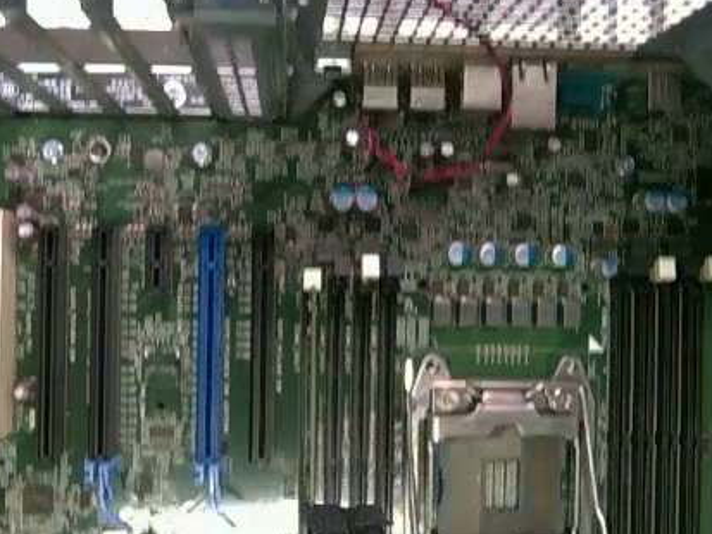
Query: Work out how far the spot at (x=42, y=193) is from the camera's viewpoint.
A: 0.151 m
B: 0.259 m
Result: B
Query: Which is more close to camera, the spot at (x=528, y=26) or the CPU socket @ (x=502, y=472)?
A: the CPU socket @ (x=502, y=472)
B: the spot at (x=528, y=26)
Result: B
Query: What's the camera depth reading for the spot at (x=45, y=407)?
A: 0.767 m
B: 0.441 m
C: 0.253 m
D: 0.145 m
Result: C
